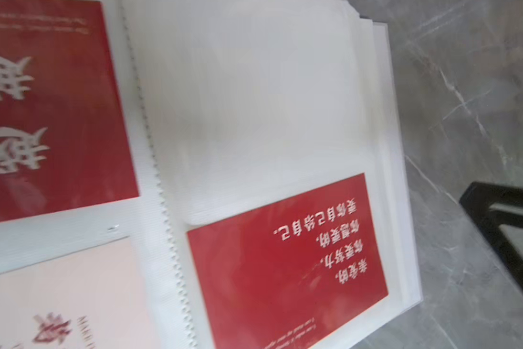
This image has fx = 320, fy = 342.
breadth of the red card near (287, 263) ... 4 inches.
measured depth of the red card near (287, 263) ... 8 inches.
